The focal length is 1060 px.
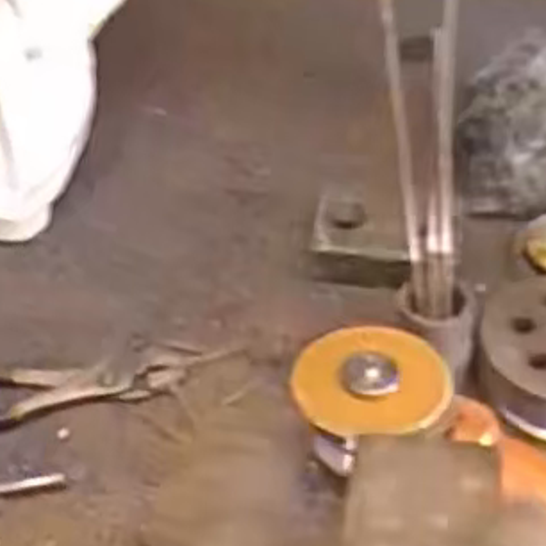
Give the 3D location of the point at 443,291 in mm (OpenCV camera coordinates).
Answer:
(95, 11, 597)

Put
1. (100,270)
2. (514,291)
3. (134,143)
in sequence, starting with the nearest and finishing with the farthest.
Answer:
1. (514,291)
2. (100,270)
3. (134,143)

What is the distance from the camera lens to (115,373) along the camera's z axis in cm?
65.5

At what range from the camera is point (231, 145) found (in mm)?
822

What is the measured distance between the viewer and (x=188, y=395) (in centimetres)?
64.6

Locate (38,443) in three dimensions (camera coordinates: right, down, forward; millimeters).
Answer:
(-141, 102, 629)

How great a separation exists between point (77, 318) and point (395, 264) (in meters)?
0.210

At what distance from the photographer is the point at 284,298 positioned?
2.333ft

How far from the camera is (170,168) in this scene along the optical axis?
0.819m

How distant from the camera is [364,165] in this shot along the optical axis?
806 millimetres

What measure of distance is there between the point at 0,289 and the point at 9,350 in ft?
0.181

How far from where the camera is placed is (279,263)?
2.397 feet

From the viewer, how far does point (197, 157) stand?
0.824 m

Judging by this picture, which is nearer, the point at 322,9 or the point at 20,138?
the point at 20,138

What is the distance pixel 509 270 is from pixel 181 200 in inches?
9.77

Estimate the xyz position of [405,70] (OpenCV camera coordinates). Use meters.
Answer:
(0.112, -0.170, 0.918)

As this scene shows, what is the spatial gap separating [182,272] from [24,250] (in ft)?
0.381

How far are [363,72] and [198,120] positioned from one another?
0.136 meters

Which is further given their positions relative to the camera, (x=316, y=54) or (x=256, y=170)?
(x=316, y=54)

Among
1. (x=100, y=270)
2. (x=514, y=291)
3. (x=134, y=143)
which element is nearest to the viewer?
(x=514, y=291)

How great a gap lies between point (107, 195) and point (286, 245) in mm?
150

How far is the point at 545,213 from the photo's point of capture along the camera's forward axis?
74.0 cm

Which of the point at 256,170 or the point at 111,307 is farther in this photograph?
the point at 256,170
